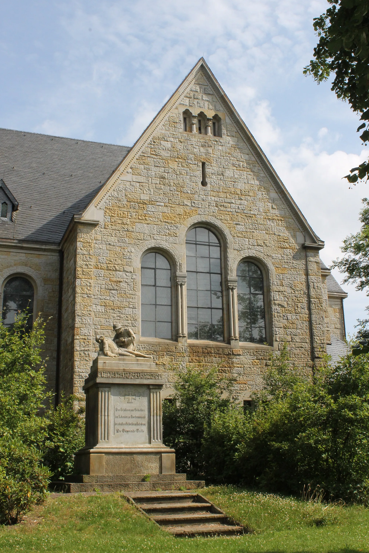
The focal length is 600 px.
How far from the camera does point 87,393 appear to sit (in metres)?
12.9

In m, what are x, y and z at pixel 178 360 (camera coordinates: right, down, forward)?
(-0.17, 2.47, 17.64)

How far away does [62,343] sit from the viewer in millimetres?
18707

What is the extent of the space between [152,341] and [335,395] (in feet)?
21.6

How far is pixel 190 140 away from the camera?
20.0 metres

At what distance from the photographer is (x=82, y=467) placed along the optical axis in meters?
11.9

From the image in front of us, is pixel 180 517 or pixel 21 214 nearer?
pixel 180 517

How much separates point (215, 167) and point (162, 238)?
3282 mm

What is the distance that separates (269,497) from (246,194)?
11465 mm

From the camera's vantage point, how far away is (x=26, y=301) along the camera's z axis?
1996 cm

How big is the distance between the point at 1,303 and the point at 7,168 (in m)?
6.71

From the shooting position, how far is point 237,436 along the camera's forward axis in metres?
13.4

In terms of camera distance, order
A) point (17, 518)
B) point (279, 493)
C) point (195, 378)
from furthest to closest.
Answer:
point (195, 378)
point (279, 493)
point (17, 518)

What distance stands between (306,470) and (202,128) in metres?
12.5

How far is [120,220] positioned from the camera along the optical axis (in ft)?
60.0

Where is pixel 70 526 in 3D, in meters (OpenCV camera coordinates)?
(-1.67, 3.68, 8.84)

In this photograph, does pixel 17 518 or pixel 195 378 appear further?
pixel 195 378

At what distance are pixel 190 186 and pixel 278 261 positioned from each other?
3795 mm

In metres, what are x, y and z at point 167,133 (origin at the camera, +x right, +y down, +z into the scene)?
(-0.56, -4.71, 19.79)

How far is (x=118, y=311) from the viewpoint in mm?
17377

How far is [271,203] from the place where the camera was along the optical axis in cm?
2028

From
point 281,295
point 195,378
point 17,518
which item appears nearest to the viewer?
point 17,518

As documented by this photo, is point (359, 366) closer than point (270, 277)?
Yes
